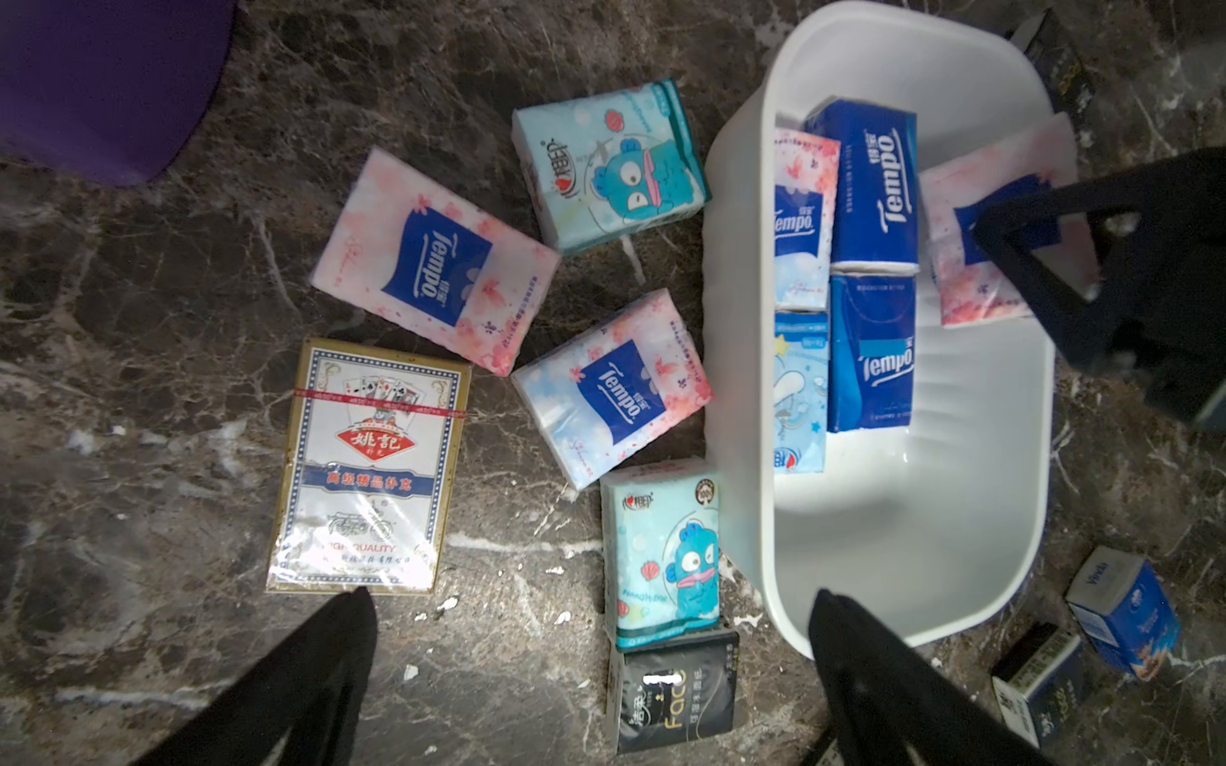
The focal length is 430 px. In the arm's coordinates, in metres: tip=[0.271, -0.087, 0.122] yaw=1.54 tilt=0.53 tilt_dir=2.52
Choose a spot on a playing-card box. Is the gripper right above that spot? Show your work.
Playing-card box: at (377, 413)
Spot straight below the gripper: (528, 481)
Error right in the image ≈ -0.058 m
Error up in the image ≈ 0.035 m
Image right, in the arm's axes = (cos(yaw), sin(yaw)) = (cos(1.54), sin(1.54)) = (0.031, 1.000)
Image up, in the arm's axes = (-sin(yaw), cos(yaw)) = (-1.000, 0.031)
Move = error right × image right + error up × image up = -0.058 × (0.031, 1.000) + 0.035 × (-1.000, 0.031) = (-0.037, -0.057) m
New position = tip + move = (0.271, -0.087) + (-0.037, -0.057) = (0.234, -0.144) m
Length of the move = √((-0.037)² + (-0.057)²) = 0.068 m
Lined up (within 0.02 m)? 0.068 ≥ 0.02, so no
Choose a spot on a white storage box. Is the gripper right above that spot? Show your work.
White storage box: at (913, 530)
Spot straight below the gripper: (528, 481)
Error right in the image ≈ 0.211 m
Error up in the image ≈ -0.039 m
Image right, in the arm's axes = (cos(yaw), sin(yaw)) = (cos(1.54), sin(1.54)) = (0.031, 1.000)
Image up, in the arm's axes = (-sin(yaw), cos(yaw)) = (-1.000, 0.031)
Move = error right × image right + error up × image up = 0.211 × (0.031, 1.000) + (-0.039) × (-1.000, 0.031) = (0.046, 0.210) m
New position = tip + move = (0.271, -0.087) + (0.046, 0.210) = (0.317, 0.123) m
Length of the move = √(0.046² + 0.210²) = 0.215 m
Lined up (within 0.02 m)? 0.215 ≥ 0.02, so no
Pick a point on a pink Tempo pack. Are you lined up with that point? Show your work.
Pink Tempo pack: at (423, 259)
Spot straight below the gripper: (528, 481)
Error right in the image ≈ -0.041 m
Error up in the image ≈ 0.087 m
Image right, in the arm's axes = (cos(yaw), sin(yaw)) = (cos(1.54), sin(1.54)) = (0.031, 1.000)
Image up, in the arm's axes = (-sin(yaw), cos(yaw)) = (-1.000, 0.031)
Move = error right × image right + error up × image up = -0.041 × (0.031, 1.000) + 0.087 × (-1.000, 0.031) = (-0.088, -0.038) m
New position = tip + move = (0.271, -0.087) + (-0.088, -0.038) = (0.183, -0.125) m
Length of the move = √((-0.088)² + (-0.038)²) = 0.096 m
Lined up (within 0.02 m)? 0.096 ≥ 0.02, so no
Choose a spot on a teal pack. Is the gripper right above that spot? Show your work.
Teal pack: at (615, 179)
Spot straight below the gripper: (528, 481)
Error right in the image ≈ 0.031 m
Error up in the image ≈ 0.121 m
Image right, in the arm's axes = (cos(yaw), sin(yaw)) = (cos(1.54), sin(1.54)) = (0.031, 1.000)
Image up, in the arm's axes = (-sin(yaw), cos(yaw)) = (-1.000, 0.031)
Move = error right × image right + error up × image up = 0.031 × (0.031, 1.000) + 0.121 × (-1.000, 0.031) = (-0.120, 0.035) m
New position = tip + move = (0.271, -0.087) + (-0.120, 0.035) = (0.151, -0.052) m
Length of the move = √((-0.120)² + 0.035²) = 0.125 m
Lined up (within 0.02 m)? 0.125 ≥ 0.02, so no
